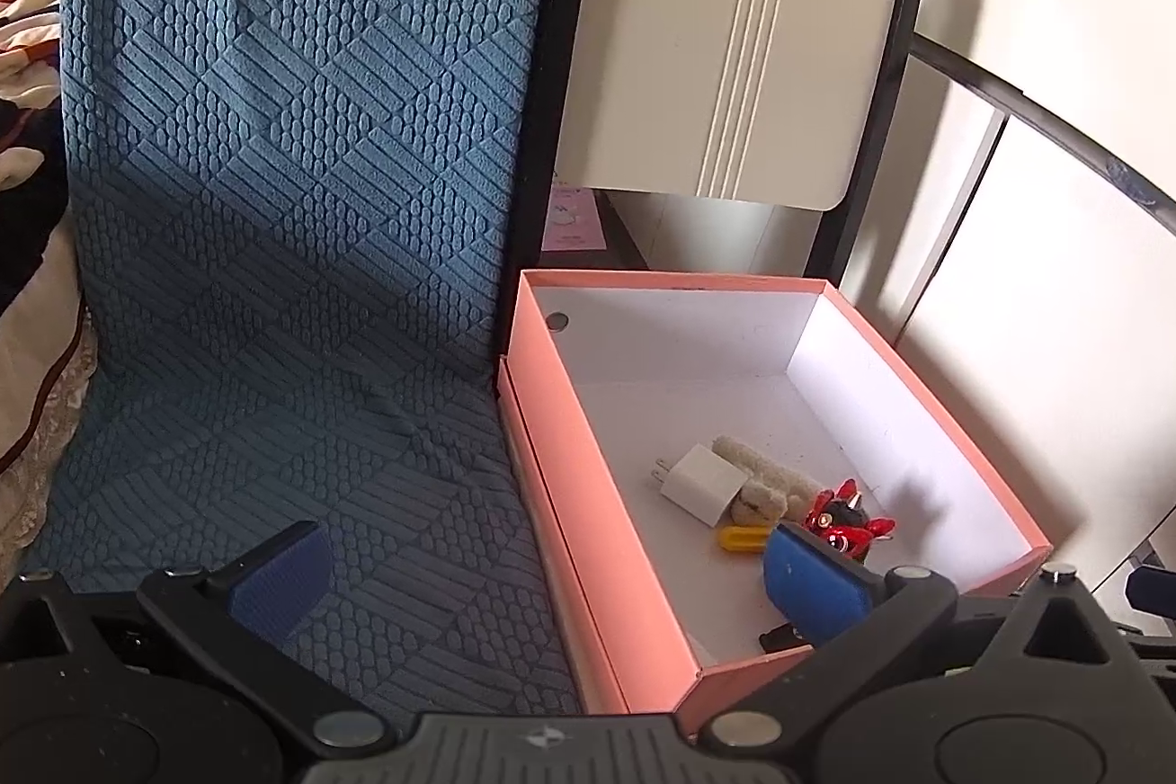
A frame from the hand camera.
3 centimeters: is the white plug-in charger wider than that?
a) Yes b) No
a
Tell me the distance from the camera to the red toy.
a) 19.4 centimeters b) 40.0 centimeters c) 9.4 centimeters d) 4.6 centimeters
b
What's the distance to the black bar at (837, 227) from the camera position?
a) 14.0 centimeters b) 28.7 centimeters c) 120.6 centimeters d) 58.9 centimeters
d
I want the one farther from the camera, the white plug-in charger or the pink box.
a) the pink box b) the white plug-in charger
a
